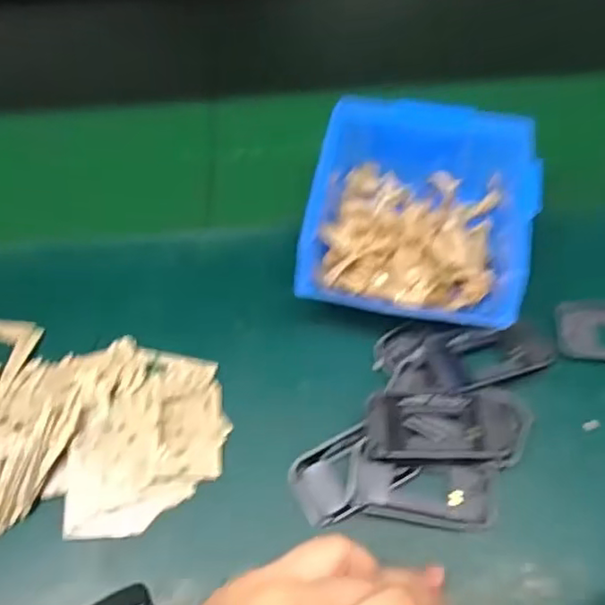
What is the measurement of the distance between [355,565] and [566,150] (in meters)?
0.320

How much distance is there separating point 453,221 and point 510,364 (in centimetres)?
9.9

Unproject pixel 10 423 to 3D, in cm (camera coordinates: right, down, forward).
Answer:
(-16.3, 6.8, 35.1)

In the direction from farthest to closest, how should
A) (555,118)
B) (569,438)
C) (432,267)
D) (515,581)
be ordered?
(555,118) → (432,267) → (569,438) → (515,581)

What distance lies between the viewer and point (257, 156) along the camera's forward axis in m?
0.479

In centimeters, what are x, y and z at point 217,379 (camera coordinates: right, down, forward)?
(-5.0, 4.5, 37.3)

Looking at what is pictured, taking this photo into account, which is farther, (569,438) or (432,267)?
(432,267)

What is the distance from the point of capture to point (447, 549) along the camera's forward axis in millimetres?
324

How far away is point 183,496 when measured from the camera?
343 mm

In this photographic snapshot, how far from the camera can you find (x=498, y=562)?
322 mm

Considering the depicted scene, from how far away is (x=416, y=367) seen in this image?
357 mm

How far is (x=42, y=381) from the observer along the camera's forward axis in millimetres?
368

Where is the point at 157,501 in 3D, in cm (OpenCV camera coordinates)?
(-7.8, 10.7, 33.9)

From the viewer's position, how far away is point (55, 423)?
35.0 cm

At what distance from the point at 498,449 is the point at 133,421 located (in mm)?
198

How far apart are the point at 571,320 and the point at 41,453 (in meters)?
0.314

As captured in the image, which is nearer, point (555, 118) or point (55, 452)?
point (55, 452)

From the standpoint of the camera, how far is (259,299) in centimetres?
39.8

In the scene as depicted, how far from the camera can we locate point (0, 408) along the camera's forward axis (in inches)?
14.06

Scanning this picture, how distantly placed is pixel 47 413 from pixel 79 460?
3.3cm

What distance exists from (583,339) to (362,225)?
14.7 cm

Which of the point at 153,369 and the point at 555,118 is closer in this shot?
the point at 153,369

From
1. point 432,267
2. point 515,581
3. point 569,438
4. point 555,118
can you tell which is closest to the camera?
point 515,581
